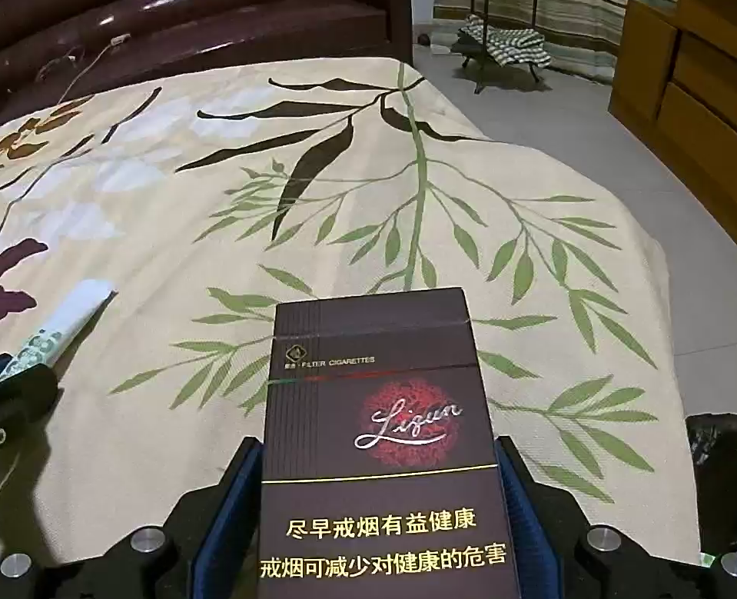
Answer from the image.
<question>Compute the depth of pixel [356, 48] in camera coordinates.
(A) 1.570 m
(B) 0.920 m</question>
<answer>(A) 1.570 m</answer>
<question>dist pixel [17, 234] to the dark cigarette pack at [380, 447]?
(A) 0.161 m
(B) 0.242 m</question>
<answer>(B) 0.242 m</answer>
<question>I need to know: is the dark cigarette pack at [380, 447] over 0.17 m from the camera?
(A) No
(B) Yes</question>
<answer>(A) No</answer>
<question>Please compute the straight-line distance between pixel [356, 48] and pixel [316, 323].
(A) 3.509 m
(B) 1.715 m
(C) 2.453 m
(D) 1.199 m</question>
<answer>(B) 1.715 m</answer>
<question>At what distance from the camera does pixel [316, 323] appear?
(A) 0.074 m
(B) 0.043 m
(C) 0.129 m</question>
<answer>(C) 0.129 m</answer>
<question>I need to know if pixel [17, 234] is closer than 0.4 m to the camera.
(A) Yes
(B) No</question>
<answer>(A) Yes</answer>
